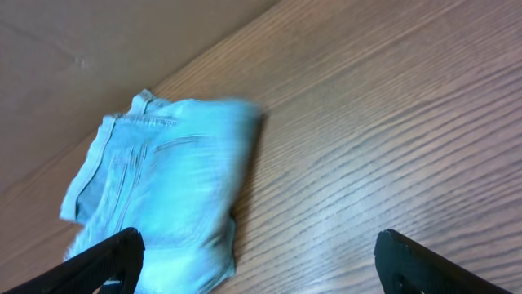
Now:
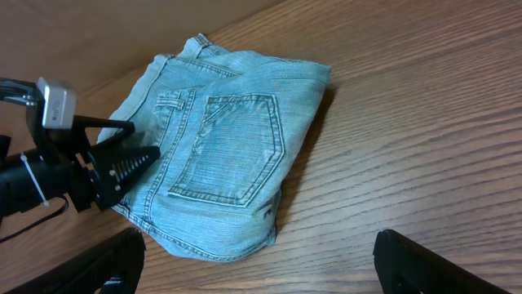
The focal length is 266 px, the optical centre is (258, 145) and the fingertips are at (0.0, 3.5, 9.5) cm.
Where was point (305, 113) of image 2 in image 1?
[238, 147]
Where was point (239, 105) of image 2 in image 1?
[180, 149]
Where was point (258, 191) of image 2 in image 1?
[204, 226]
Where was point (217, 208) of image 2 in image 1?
[168, 250]
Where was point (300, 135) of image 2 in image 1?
[237, 167]
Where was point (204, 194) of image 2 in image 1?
[155, 240]
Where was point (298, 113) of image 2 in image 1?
[231, 148]
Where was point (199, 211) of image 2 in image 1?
[156, 256]
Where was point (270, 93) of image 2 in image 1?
[206, 134]
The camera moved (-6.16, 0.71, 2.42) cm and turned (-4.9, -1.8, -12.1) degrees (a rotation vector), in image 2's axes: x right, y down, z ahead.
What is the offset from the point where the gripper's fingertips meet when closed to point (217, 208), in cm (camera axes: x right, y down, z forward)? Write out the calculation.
Match in image 1: (168, 250)
Lens distortion: small
With the camera's turn undone = (168, 250) rotated by (4.9, 1.8, 12.1) degrees = (163, 204)
Parallax in x = 163 − 217 = -54 px
Pixels from centre = 163 − 258 = -95 px
Depth = (focal length × move right − pixels from centre × move ahead) / parallax = (266 × (-6.16) − (-95) × 2.42) / (-54) = (-1638.56 − (-229.9)) / (-54) = -1408.66 / (-54) = 26.1 cm
Right of the camera = (x − centre x) × depth / focal length = (217 − 258) × 26.1 / 266 = -4.0 cm
Down from the camera = (y − centre y) × depth / focal length = (208 − 145) × 26.1 / 266 = 6.2 cm
From the fingertips = (right, down, depth) − fingertips = (-4.0, 6.2, 26.1) − (0.0, 3.5, 9.5) = (-4.0, 2.7, 16.6) cm
Between the fingers? no
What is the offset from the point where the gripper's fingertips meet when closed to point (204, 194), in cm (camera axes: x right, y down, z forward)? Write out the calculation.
Match in image 1: (155, 240)
Lens distortion: small
With the camera's turn undone = (155, 240) rotated by (4.9, 1.8, 12.1) degrees = (152, 192)
Parallax in x = 152 − 204 = -52 px
Pixels from centre = 152 − 258 = -106 px
Depth = (focal length × move right − pixels from centre × move ahead) / parallax = (266 × (-6.16) − (-106) × 2.42) / (-52) = (-1638.56 − (-256.52)) / (-52) = -1382.04 / (-52) = 26.6 cm
Right of the camera = (x − centre x) × depth / focal length = (204 − 258) × 26.6 / 266 = -5.4 cm
Down from the camera = (y − centre y) × depth / focal length = (194 − 145) × 26.6 / 266 = 4.9 cm
From the fingertips = (right, down, depth) − fingertips = (-5.4, 4.9, 26.6) − (0.0, 3.5, 9.5) = (-5.4, 1.4, 17.1) cm
Between the fingers? no
